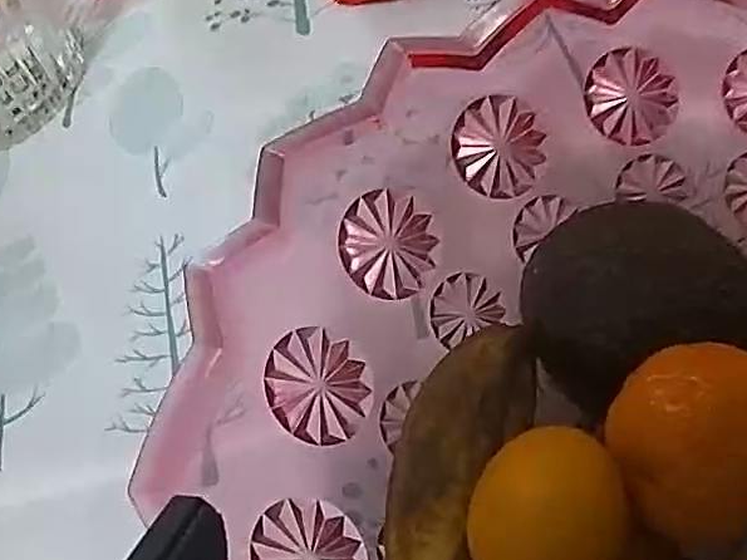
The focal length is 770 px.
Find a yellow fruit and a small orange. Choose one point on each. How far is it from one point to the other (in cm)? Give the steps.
Yellow fruit: pixel (545, 520), depth ≈ 13.9 cm
Small orange: pixel (706, 425), depth ≈ 14.0 cm
Gap in the image plane ≈ 3.5 cm
Depth gap = 14.0 - 13.9 = 0.1 cm
Total distance = √(gap in the image plane² + depth gap²) = √(3.5² + 0.1²) = 3.5 cm
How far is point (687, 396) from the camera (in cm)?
14.3
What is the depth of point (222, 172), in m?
0.280
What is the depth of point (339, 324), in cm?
19.3
